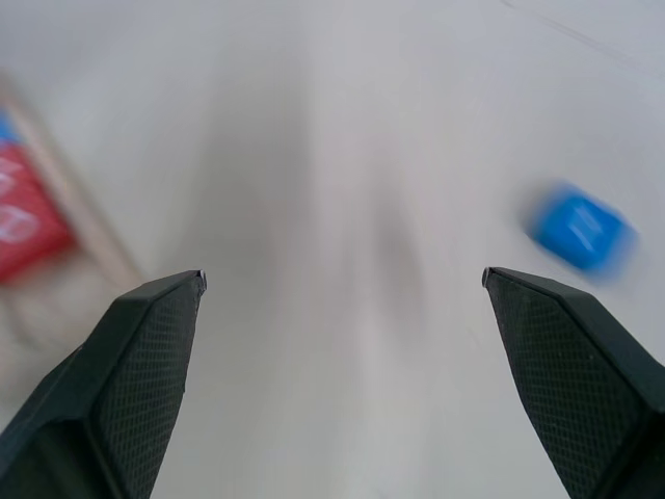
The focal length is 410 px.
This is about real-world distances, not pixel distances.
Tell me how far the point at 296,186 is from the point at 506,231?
0.096 m

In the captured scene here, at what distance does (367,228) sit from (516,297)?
10.0 cm

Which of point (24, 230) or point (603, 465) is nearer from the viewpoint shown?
point (603, 465)

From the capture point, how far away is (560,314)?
0.231 ft

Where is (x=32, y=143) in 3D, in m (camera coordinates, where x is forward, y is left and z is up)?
(0.203, 0.148, 0.053)

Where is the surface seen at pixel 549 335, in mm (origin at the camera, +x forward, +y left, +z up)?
(74, -41, -16)

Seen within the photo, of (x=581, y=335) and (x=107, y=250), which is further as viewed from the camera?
(x=107, y=250)

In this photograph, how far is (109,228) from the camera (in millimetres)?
181

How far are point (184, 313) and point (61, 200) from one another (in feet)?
0.462

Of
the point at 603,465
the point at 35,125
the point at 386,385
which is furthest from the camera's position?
the point at 35,125

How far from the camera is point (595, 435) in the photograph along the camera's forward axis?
0.206 ft

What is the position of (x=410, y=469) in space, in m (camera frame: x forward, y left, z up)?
(0.129, -0.027, -0.070)

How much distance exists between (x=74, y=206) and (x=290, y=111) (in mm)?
115

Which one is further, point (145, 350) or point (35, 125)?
point (35, 125)

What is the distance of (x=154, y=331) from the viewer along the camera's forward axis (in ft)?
0.234

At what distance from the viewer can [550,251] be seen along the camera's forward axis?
171mm

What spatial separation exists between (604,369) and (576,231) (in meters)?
0.129

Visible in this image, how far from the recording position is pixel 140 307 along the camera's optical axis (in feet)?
0.232

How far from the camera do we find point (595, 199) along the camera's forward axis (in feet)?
0.599

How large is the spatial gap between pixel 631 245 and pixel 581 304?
0.430ft

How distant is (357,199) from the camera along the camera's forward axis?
18.9 cm

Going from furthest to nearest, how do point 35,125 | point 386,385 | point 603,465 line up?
point 35,125 → point 386,385 → point 603,465

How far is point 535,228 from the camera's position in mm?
176
